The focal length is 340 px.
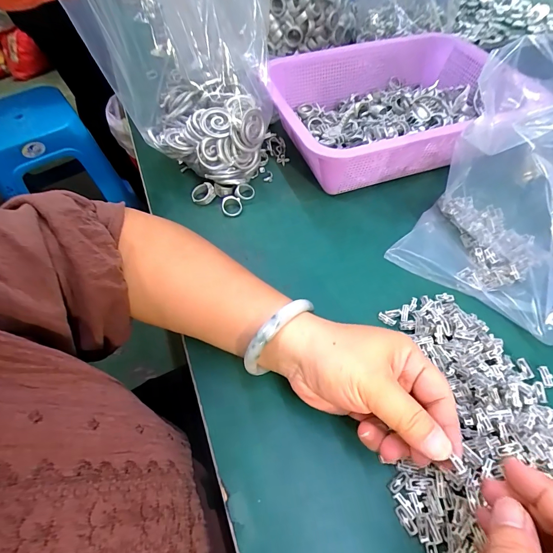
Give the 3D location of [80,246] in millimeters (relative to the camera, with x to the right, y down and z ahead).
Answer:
(-139, -21, 239)

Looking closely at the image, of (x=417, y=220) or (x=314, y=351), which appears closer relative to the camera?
(x=314, y=351)

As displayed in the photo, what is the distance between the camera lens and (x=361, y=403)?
0.662ft

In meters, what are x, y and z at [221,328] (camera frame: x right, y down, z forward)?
(-0.041, 0.038, 0.249)

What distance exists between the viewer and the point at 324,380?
208 millimetres

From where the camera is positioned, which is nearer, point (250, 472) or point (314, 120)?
point (250, 472)

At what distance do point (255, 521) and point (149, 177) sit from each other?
0.386m

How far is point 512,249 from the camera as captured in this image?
346 mm

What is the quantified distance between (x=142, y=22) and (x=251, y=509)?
40.4cm

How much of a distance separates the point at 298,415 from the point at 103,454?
5.35 inches

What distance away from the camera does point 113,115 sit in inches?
34.01

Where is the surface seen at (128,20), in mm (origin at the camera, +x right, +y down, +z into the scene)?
(-133, -230, 304)

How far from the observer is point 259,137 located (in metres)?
0.386

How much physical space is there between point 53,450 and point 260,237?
0.260m

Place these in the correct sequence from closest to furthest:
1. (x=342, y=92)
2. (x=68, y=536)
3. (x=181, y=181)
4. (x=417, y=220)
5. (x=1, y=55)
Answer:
(x=68, y=536) → (x=417, y=220) → (x=181, y=181) → (x=342, y=92) → (x=1, y=55)

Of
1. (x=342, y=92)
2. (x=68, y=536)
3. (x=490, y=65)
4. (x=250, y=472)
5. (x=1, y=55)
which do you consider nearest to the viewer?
(x=68, y=536)

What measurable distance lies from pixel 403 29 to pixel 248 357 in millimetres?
548

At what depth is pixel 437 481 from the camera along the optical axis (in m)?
0.228

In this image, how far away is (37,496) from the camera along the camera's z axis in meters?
0.162

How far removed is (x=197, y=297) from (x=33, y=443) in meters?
0.123

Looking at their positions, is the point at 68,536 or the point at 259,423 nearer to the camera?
the point at 68,536

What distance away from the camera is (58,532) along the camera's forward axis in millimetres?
162

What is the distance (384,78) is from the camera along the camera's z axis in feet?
1.631
